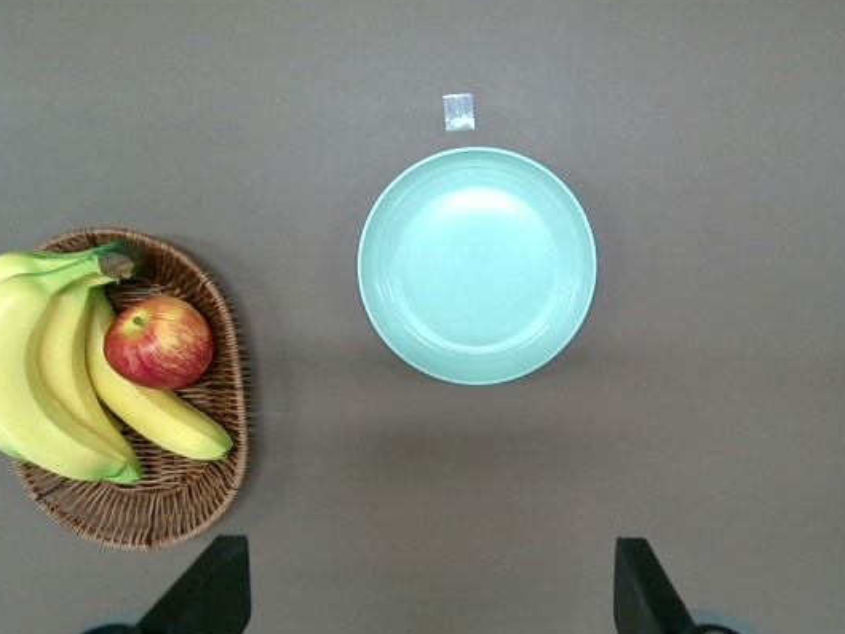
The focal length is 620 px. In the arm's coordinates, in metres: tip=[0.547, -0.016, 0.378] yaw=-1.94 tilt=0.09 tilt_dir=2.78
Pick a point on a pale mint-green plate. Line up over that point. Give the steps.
Pale mint-green plate: pixel (476, 249)
Going straight down, the gripper lands at: (460, 310)
Gap right in the image ~ 0.015 m
Gap up in the image ~ 0.052 m
Image right, in the arm's axes = (cos(yaw), sin(yaw)) = (cos(-1.94), sin(-1.94)) = (-0.361, -0.933)
Image up, in the arm's axes = (-sin(yaw), cos(yaw)) = (0.933, -0.361)
Move = gap right * image right + gap up * image up = 0.015 * (-0.361, -0.933) + 0.052 * (0.933, -0.361) = (0.043, -0.033) m
Goal = tip + move = (0.547, -0.016) + (0.043, -0.033) = (0.590, -0.049) m
Distance to move = sqrt(0.043**2 + (-0.033)**2) = 0.054 m
Lined up before moving (within 0.02 m)? 0.054 >= 0.02, so no
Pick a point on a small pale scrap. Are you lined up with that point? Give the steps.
Small pale scrap: pixel (459, 110)
Going straight down, the gripper lands at: (460, 310)
Gap right in the image ~ 0.003 m
Gap up in the image ~ 0.167 m
Image right, in the arm's axes = (cos(yaw), sin(yaw)) = (cos(-1.94), sin(-1.94)) = (-0.361, -0.933)
Image up, in the arm's axes = (-sin(yaw), cos(yaw)) = (0.933, -0.361)
Move = gap right * image right + gap up * image up = 0.003 * (-0.361, -0.933) + 0.167 * (0.933, -0.361) = (0.155, -0.063) m
Goal = tip + move = (0.547, -0.016) + (0.155, -0.063) = (0.702, -0.079) m
Distance to move = sqrt(0.155**2 + (-0.063)**2) = 0.167 m
Lined up (within 0.02 m)? 0.167 >= 0.02, so no
